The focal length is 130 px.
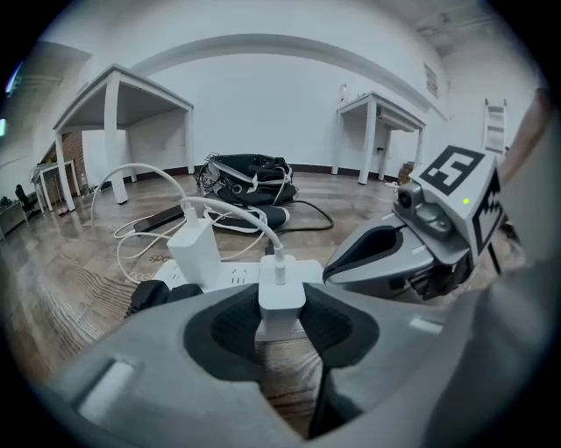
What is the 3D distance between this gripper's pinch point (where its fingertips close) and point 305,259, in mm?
115

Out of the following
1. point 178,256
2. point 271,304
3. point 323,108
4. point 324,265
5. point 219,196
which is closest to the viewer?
point 271,304

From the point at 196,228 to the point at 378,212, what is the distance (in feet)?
1.83

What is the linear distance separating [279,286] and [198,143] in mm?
1641

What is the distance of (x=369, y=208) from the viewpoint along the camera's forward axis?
468mm

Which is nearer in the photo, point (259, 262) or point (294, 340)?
point (294, 340)

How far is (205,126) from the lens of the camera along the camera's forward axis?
1.10 m

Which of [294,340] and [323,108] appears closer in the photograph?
[294,340]

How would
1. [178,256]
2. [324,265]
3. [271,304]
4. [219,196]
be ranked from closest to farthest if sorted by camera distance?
[271,304], [178,256], [324,265], [219,196]

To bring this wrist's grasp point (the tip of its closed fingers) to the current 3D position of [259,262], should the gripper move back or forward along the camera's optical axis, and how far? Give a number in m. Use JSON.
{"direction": "forward", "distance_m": 0.100}

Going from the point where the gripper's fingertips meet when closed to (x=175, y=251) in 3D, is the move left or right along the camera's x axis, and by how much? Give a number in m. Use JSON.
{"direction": "left", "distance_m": 0.104}

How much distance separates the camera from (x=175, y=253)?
0.10m

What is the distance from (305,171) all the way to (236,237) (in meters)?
1.37

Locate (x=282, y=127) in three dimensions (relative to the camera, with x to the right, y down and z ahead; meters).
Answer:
(0.025, -0.976, 1.207)

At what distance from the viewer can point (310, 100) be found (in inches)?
42.79

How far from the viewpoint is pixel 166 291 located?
4.21 inches

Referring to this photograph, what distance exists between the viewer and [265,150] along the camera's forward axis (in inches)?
51.24

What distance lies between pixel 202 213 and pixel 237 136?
120.1 centimetres

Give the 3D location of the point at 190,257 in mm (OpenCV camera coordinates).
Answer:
(-82, 34, 106)

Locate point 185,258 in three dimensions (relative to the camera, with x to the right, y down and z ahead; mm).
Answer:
(-88, 35, 105)

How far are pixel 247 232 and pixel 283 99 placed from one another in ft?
4.94

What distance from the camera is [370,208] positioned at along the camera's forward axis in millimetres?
468

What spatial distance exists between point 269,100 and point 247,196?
52.35 inches

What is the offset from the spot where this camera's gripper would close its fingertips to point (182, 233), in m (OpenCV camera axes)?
(-0.106, -0.041, 0.005)

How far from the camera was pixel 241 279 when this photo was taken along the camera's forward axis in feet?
0.48

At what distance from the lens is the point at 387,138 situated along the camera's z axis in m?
1.27

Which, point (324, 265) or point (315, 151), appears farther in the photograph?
point (315, 151)
